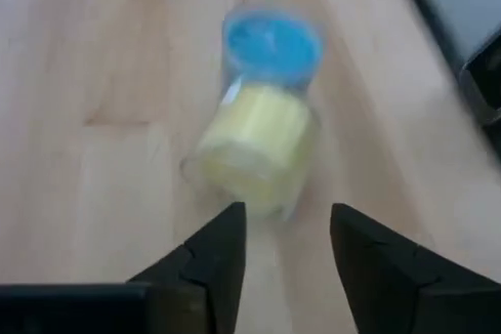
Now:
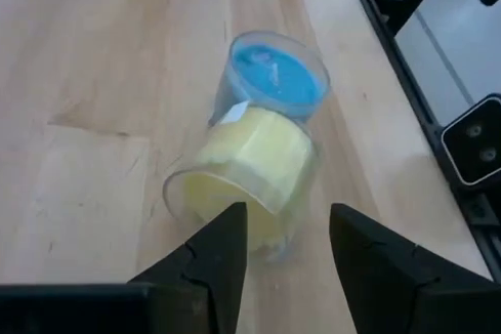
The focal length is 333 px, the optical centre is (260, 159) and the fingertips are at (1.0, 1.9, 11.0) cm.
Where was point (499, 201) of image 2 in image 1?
out of view
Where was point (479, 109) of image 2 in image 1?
[498, 40]
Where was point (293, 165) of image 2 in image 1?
[291, 135]
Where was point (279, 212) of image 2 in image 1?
[282, 179]
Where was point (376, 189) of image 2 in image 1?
[392, 132]
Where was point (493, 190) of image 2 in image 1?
out of view
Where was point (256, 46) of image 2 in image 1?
[249, 18]
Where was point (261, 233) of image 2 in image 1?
[269, 199]
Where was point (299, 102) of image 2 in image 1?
[297, 66]
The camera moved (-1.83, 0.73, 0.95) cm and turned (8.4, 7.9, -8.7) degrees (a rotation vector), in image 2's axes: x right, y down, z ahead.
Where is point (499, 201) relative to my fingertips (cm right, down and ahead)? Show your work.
Match in image 1: out of view, so can't triangulate
Depth: about 19.1 cm
Right of the camera: about 13.9 cm
Down from the camera: about 2.5 cm
From the fingertips = (right, down, depth) - fingertips = (13.9, 2.5, 19.1) - (1.0, 1.9, 11.0) = (12.9, 0.6, 8.1) cm
Is that point where the fingertips would close? no
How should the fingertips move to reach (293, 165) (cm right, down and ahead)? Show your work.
Match in image 1: (291, 135)
Lens distortion: small
With the camera's turn undone = (291, 135) rotated by (-8.4, -7.9, 8.7) degrees = (245, 185)
Disparity in x = 245 - 293 = -48 px
Pixels from centre = 245 - 260 = -15 px
Depth = (focal length * move right - pixels from centre * move ahead) / disparity = (333 * (-1.83) - (-15) * 0.95) / (-48) = (-609.39 - (-14.25)) / (-48) = -595.14 / (-48) = 12.4 cm
Right of the camera = (x - centre x) * depth / focal length = (293 - 260) * 12.4 / 333 = 1.2 cm
Down from the camera = (y - centre y) * depth / focal length = (165 - 159) * 12.4 / 333 = 0.2 cm
From the fingertips = (right, down, depth) - fingertips = (1.2, 0.2, 12.4) - (1.0, 1.9, 11.0) = (0.2, -1.7, 1.4) cm
Is that point where the fingertips would close? no
